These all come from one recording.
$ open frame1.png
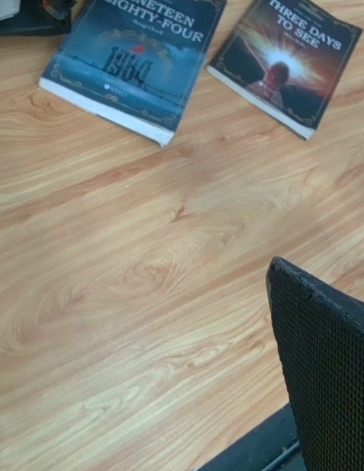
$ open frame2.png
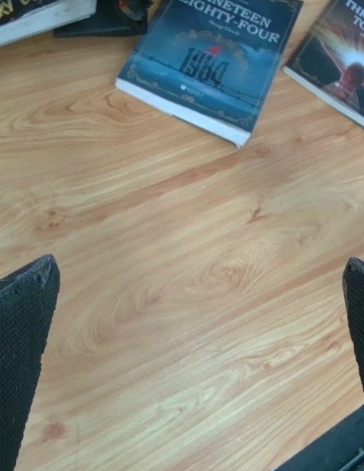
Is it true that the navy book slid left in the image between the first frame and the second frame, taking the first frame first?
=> No
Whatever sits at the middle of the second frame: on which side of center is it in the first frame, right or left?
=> Left
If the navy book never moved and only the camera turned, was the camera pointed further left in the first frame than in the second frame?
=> No
